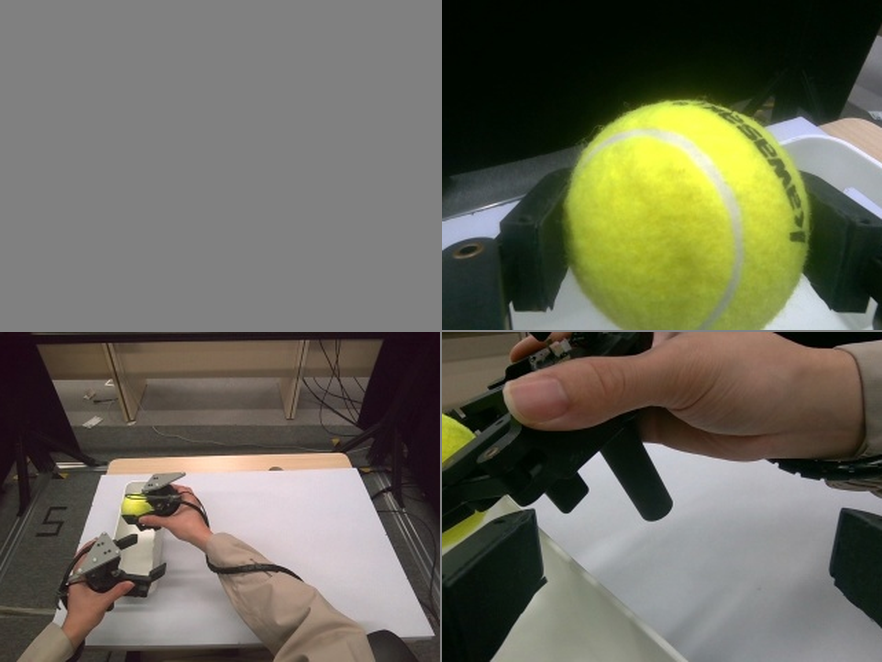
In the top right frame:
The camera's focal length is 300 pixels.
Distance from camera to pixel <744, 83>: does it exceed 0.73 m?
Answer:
yes
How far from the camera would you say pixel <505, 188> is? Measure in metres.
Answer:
1.143 m
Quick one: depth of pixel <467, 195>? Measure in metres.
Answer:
1.093 m
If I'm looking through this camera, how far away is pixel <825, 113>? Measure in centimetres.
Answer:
129.7 cm
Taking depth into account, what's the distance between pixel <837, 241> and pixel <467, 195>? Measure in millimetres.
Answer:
1285 mm
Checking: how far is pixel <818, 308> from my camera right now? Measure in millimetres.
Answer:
200 mm
